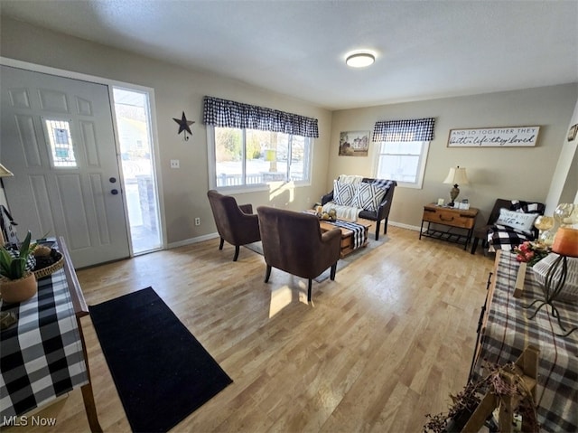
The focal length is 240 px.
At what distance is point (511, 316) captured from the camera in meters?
1.03

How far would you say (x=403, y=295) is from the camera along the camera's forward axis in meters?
2.42

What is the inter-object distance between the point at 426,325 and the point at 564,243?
1281mm

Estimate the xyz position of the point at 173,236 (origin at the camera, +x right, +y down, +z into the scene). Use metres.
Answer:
(-1.64, 0.28, 3.38)

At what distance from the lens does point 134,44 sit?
2436 millimetres

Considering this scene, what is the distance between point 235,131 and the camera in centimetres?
382

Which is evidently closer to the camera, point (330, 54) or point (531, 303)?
point (531, 303)

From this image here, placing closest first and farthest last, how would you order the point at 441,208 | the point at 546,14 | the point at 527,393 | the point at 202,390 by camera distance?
the point at 527,393 → the point at 202,390 → the point at 546,14 → the point at 441,208

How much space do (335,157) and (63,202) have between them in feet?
16.0

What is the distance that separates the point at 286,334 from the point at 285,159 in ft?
12.1

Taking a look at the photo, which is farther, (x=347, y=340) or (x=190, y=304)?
(x=190, y=304)

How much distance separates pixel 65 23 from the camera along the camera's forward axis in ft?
6.73

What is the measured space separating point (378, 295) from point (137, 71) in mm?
3627

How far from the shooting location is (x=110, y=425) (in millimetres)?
1215

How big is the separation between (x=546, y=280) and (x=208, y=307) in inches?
88.4

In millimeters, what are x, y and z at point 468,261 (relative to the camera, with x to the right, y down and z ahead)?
(2459, 619, 3242)

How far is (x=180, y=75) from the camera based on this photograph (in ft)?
9.95

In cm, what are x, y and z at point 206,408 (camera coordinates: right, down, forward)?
(-46, 106, 131)

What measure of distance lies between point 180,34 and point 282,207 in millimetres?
3245

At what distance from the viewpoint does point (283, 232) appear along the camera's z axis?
2.18 metres

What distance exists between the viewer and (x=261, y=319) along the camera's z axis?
6.57 ft

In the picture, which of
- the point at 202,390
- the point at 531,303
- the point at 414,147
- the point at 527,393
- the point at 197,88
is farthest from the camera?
the point at 414,147

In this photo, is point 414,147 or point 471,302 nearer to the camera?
point 471,302
